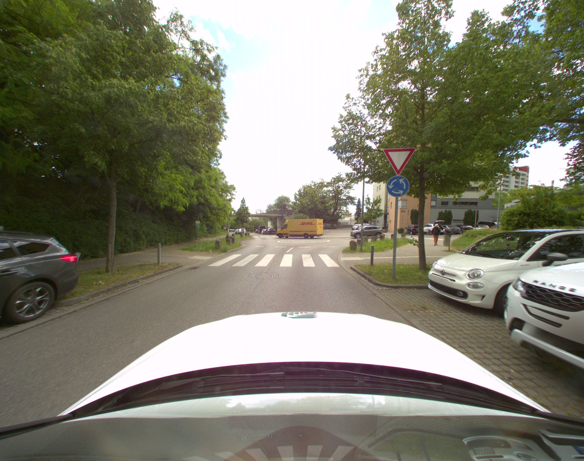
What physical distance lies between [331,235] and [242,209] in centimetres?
1738

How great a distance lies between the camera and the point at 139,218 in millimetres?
12408

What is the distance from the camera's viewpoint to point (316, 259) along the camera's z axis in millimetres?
10681

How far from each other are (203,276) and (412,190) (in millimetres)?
8545

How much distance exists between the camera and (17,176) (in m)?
6.28

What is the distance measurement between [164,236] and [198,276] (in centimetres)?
964

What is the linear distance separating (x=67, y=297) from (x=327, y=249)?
42.0ft

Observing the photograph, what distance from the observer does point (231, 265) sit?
905 centimetres

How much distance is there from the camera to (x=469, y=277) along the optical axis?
3929 millimetres

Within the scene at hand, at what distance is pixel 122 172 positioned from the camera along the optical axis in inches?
259

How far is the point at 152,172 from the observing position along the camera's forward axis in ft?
19.6

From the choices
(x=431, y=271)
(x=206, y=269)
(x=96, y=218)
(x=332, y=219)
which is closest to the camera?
(x=431, y=271)

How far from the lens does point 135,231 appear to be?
455 inches

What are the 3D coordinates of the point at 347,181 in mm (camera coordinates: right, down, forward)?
(2076, -1916, 8880)

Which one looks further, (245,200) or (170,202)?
(245,200)

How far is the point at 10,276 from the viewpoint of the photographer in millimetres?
3215

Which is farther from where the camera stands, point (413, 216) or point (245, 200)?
point (245, 200)

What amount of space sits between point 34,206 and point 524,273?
13.2 meters

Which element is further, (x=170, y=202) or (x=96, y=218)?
(x=96, y=218)

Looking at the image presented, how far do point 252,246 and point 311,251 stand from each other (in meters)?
6.67

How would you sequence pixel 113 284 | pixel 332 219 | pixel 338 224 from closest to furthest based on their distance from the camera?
pixel 113 284, pixel 332 219, pixel 338 224

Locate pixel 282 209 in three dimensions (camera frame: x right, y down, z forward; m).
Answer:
(-3.69, -5.46, 61.27)

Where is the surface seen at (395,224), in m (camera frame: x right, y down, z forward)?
(20.36, -0.95, 44.81)
